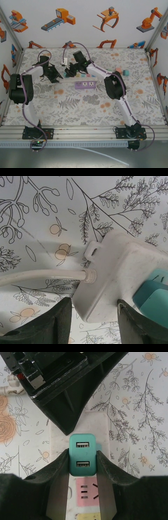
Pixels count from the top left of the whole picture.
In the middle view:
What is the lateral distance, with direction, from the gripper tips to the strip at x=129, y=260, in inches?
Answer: About 1.0 in right, I think.
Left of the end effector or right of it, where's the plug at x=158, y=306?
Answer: Pretty sure it's right.
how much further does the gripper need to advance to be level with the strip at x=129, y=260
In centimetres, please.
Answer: Still 0.6 cm.
